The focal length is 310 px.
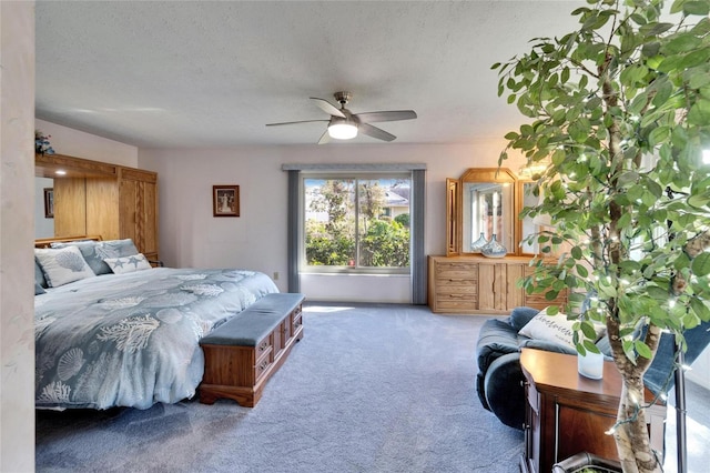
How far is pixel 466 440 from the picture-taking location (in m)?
1.85

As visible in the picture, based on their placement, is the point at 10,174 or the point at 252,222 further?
the point at 252,222

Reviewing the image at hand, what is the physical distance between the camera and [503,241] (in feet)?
15.2

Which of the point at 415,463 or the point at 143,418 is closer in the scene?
the point at 415,463

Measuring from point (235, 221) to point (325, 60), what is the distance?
3.44m

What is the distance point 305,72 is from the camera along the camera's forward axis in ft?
8.02

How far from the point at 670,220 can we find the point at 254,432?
2.18 m

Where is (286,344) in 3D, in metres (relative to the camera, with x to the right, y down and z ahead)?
(-0.63, 1.00, 2.91)

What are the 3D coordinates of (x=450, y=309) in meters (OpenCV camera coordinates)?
(1.32, 1.00, 4.32)

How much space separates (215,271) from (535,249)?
4.39 metres

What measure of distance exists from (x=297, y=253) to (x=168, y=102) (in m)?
2.58

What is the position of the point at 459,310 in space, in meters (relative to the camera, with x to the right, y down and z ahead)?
(1.44, 1.02, 4.31)

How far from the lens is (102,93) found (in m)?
2.87

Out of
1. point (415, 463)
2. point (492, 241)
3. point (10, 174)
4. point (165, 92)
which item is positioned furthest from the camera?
point (492, 241)

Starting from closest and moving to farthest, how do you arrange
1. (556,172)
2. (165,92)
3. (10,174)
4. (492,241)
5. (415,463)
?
(10,174), (556,172), (415,463), (165,92), (492,241)

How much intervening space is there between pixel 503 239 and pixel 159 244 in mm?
5416

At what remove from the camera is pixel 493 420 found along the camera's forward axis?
6.66 ft

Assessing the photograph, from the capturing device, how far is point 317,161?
16.0 feet

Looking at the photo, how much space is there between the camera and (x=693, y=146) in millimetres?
556

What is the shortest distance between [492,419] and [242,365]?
5.61 ft

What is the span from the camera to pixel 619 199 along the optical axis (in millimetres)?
704

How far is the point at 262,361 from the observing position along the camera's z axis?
2336 millimetres

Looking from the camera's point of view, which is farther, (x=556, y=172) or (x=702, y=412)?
(x=702, y=412)
